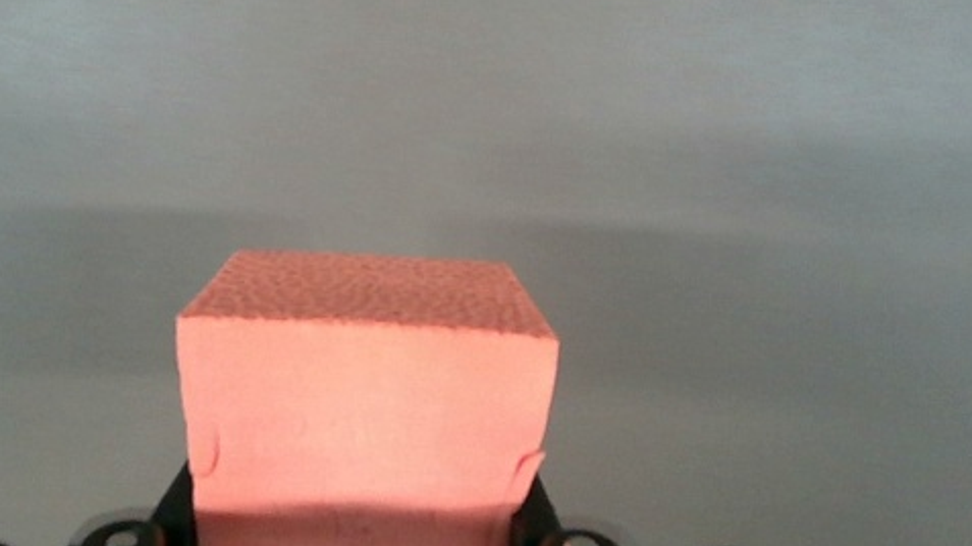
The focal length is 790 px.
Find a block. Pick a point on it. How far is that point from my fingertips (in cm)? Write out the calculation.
Where the fingertips would meet: pixel (364, 502), depth ≈ 16.4 cm
Block: pixel (369, 394), depth ≈ 11.6 cm
Forward = object depth - fingertip depth = 11.6 - 16.4 = -4.8 cm
Right of the fingertips ≈ 0.4 cm
Down from the fingertips ≈ -3.4 cm
Total distance = √(forward² + right² + down²) = √((-4.8)² + 0.4² + (-3.4)²) = 5.9 cm
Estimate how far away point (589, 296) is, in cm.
33.9
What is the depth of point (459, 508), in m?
0.120
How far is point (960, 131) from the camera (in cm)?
32.8
